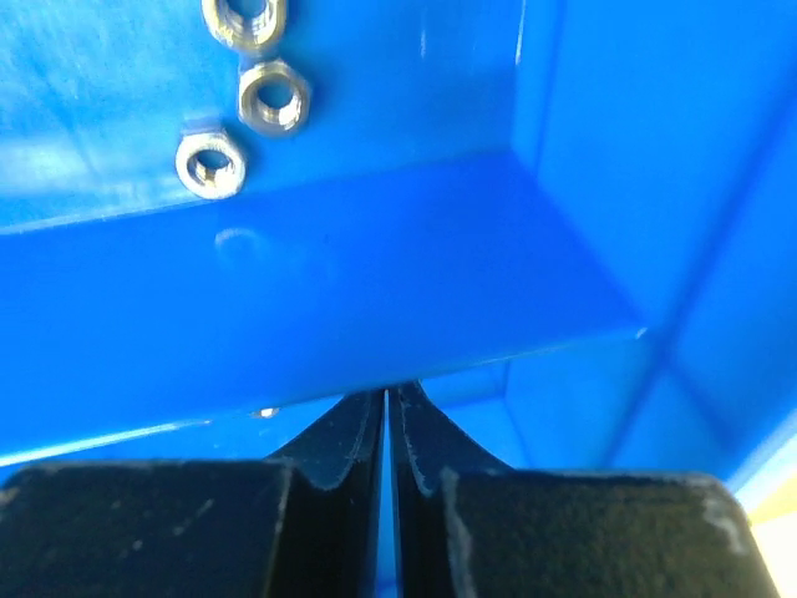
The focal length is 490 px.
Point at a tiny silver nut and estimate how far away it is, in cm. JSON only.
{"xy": [250, 36], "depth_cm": 9.1}
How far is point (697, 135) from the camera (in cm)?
7.0
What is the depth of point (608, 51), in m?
0.08
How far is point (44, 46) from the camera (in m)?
0.09
